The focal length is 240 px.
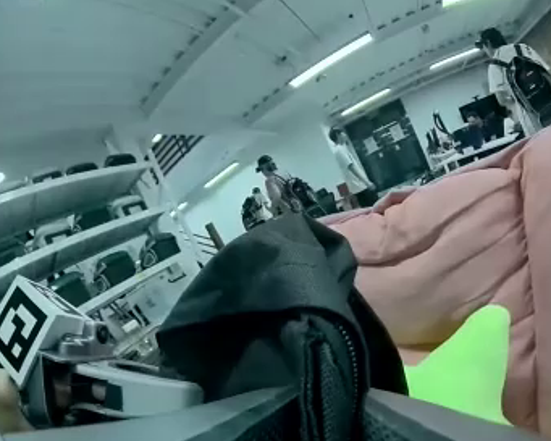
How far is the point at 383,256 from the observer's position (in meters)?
0.334

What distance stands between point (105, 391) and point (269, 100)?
14.669 ft

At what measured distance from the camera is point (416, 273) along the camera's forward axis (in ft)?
0.966

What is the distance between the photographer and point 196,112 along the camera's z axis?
11.618 feet

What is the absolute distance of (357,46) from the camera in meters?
2.727

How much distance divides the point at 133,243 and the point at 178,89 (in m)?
1.817

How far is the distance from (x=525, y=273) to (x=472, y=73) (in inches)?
255.07

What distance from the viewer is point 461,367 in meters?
0.175

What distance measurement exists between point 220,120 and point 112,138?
72.10 inches

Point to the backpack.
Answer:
[257, 285]

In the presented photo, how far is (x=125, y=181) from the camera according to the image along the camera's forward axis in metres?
2.174

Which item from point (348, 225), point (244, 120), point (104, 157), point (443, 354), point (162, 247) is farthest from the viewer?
point (244, 120)

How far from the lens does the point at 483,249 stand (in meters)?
0.239

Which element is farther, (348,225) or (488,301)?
(348,225)

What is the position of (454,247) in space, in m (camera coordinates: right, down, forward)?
(0.230, 0.028, 0.262)

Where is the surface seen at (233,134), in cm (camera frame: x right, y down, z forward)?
(-72.5, -146.1, 419.2)

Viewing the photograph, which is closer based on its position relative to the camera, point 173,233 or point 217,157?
point 173,233

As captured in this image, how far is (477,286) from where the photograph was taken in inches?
9.33
